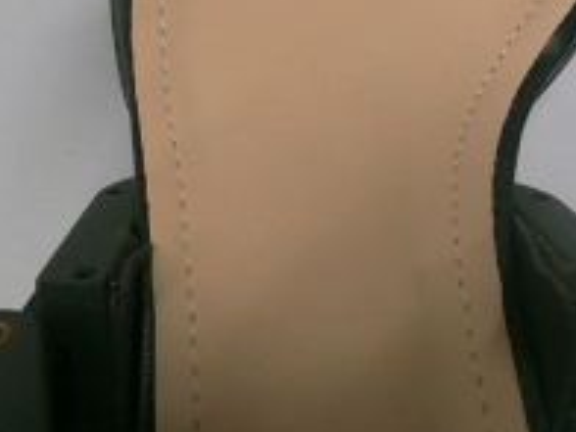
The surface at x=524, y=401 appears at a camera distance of 7.4 cm.
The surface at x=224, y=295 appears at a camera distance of 7.8 cm.
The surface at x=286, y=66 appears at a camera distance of 8.0 cm.
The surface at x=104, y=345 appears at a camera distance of 7.3 cm.
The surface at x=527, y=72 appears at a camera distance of 8.1 cm.
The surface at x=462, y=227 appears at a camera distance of 7.9 cm.
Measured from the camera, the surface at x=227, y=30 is 8.0 cm away.
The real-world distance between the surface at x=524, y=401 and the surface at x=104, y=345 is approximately 4.9 cm.
